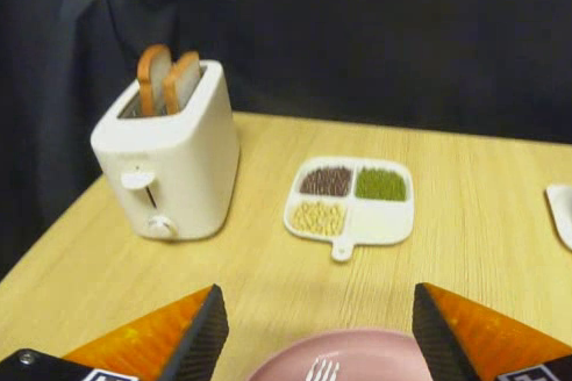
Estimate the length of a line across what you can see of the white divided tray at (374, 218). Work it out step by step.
Actual size ≈ 16.2 cm
Edges: (285, 204), (413, 215)
Size in pixels = √((413 − 285)² + (215 − 204)²) = 128 px
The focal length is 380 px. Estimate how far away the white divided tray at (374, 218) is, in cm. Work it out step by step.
Depth = focal length × actual size / size in pixels = 380 × 16.2 / 128 = 48.1 cm
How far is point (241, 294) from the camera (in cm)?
36.8
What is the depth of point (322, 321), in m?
0.336
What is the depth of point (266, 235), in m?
0.449
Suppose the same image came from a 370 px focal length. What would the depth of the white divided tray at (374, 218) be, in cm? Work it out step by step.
Depth = focal length × actual size / size in pixels = 370 × 16.2 / 128 = 46.8 cm
